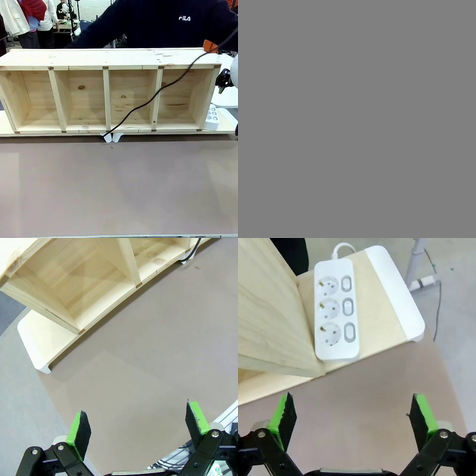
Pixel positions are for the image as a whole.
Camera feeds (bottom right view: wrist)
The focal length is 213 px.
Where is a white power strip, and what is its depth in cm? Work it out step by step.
Location: (336, 308)
Edges: (314, 311), (357, 309)
Apparent size = √((357 - 314)² + (311 - 309)²) = 43 px
Physical size ≈ 7.2 cm
Distance = focal length × physical size / apparent size = 213 × 7.2 / 43 = 35.7 cm
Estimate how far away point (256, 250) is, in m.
0.21
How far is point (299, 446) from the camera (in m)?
0.39
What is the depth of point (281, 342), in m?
0.20
